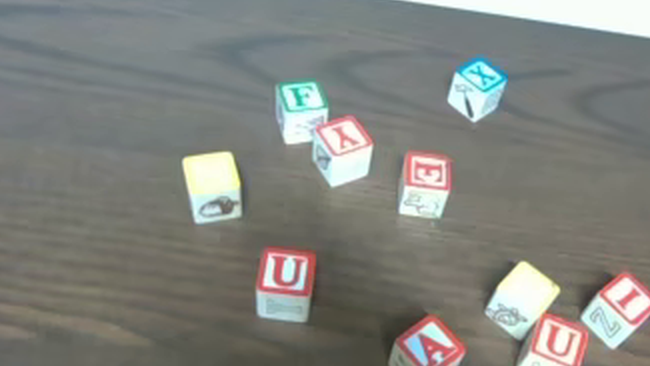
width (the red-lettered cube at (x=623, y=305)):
1.6 inches
